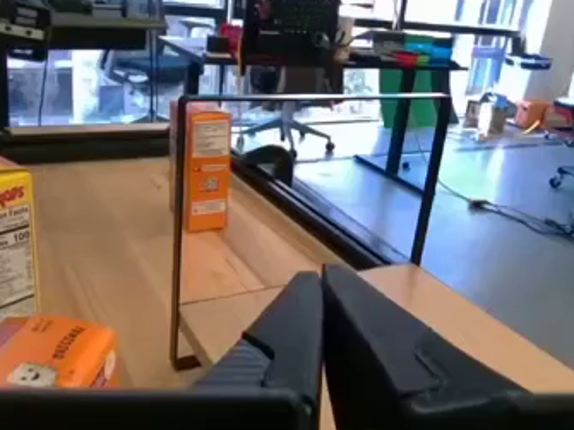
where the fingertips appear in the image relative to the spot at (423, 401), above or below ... above
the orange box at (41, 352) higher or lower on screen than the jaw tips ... lower
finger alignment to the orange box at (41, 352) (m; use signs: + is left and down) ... +0.084, +0.055
